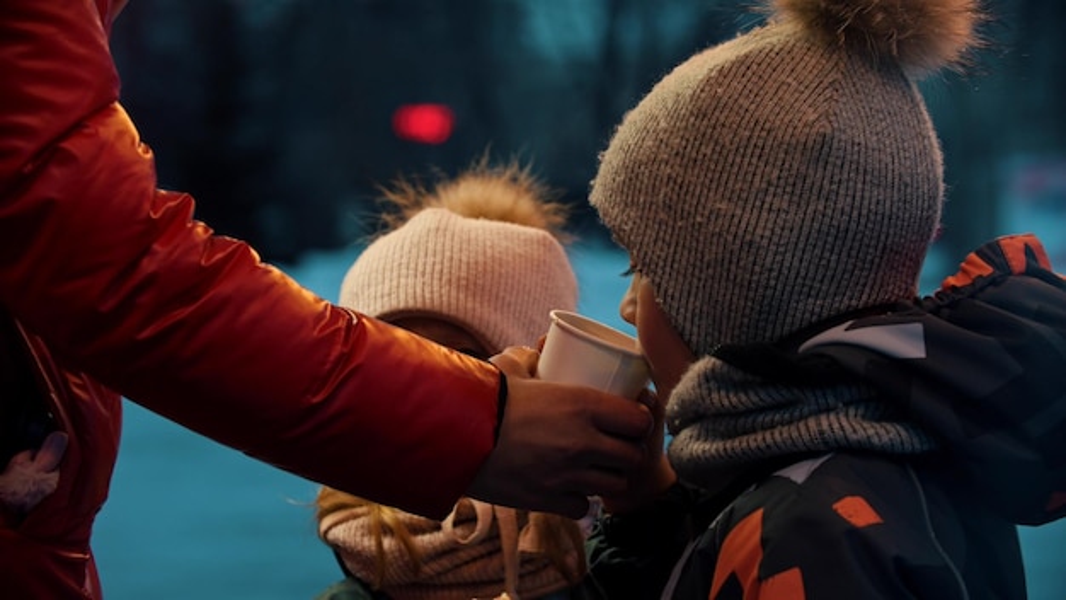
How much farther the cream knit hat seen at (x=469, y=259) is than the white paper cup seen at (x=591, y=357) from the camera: 295 millimeters.
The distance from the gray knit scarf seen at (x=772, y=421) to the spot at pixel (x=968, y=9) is 301 millimeters.
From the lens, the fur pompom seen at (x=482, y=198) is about 1604 millimeters away.
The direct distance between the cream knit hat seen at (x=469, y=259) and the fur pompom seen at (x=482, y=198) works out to 133 millimeters.
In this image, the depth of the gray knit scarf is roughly 1109 millimeters.
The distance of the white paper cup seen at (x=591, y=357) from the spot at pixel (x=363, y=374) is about 151 millimeters.
